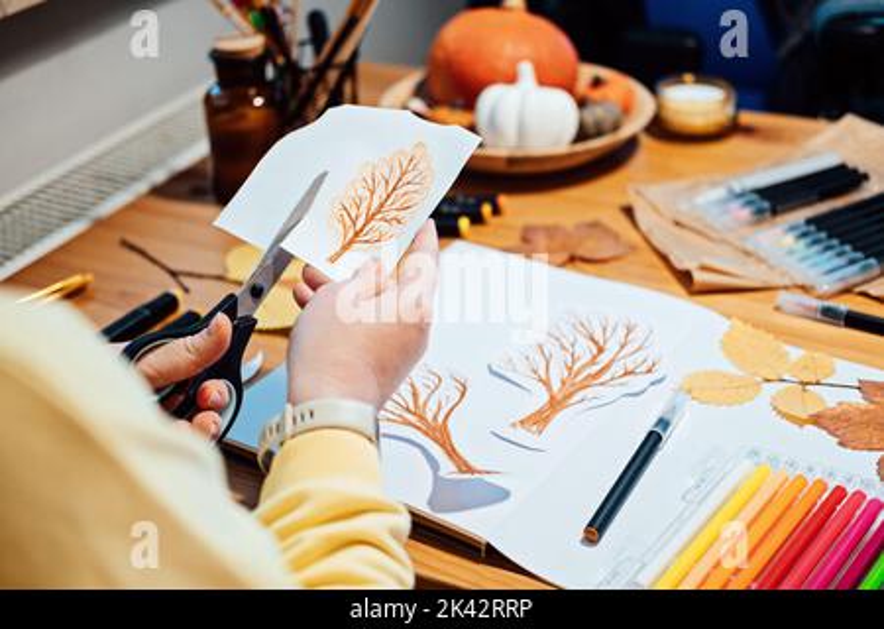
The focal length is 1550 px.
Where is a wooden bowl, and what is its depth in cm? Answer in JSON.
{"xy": [545, 156], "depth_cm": 128.8}
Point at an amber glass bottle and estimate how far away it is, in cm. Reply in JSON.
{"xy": [240, 113], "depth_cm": 125.5}
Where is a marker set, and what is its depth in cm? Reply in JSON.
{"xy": [776, 191], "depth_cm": 125.0}
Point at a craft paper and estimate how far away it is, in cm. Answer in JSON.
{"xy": [354, 185], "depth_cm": 103.5}
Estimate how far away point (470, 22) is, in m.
1.37
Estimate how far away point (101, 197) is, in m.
1.34
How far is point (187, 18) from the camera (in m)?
1.46
